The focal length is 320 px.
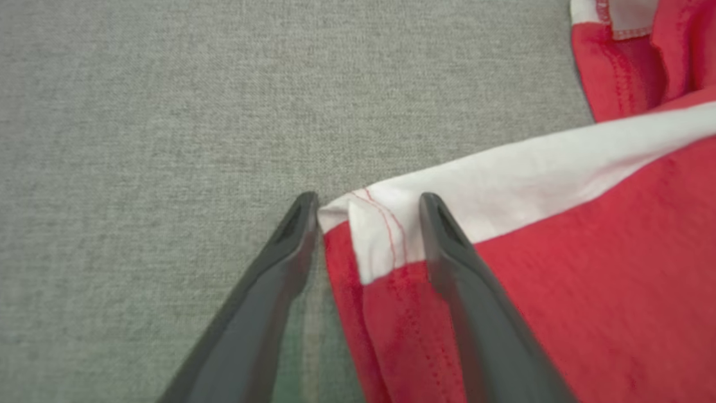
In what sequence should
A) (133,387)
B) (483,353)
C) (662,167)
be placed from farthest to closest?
(662,167)
(133,387)
(483,353)

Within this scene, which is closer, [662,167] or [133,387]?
[133,387]

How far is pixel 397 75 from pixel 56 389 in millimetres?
144

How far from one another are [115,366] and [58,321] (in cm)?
2.2

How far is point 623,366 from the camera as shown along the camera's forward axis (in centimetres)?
8.7

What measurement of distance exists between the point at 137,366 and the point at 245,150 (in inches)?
2.72

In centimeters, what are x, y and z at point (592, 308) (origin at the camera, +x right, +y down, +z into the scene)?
(7.0, 3.2, 9.3)

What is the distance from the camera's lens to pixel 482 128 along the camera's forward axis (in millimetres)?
112

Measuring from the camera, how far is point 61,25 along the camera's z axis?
0.12 m

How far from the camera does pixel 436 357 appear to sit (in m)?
0.09

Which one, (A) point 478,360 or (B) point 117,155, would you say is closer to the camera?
(A) point 478,360

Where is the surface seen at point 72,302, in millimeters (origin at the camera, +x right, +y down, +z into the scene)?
(-82, 29, 89)

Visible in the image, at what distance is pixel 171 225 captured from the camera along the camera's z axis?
0.10 metres

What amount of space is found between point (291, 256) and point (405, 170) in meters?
0.05

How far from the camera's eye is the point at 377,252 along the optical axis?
0.09 m

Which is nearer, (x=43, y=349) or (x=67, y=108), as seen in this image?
(x=43, y=349)

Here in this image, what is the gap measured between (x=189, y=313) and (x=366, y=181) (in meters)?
0.07

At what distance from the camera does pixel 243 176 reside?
0.10 meters

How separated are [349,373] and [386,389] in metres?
0.01

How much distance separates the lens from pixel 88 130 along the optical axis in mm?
104

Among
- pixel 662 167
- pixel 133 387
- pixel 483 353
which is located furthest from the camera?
pixel 662 167

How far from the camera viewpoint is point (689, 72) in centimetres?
11.2

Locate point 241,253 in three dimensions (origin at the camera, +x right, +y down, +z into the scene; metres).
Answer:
(-0.035, 0.016, 0.095)
